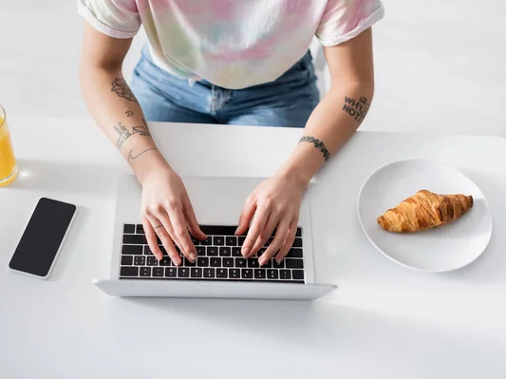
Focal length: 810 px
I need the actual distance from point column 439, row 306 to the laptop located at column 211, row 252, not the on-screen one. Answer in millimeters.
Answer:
340 millimeters
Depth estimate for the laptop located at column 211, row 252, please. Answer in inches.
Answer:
46.0 inches
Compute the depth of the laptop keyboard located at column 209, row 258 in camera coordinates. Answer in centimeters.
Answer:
116.3 centimeters
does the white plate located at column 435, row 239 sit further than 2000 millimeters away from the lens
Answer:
no
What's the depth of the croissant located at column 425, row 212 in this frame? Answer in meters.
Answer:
1.199 meters
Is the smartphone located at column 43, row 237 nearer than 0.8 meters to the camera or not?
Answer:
no
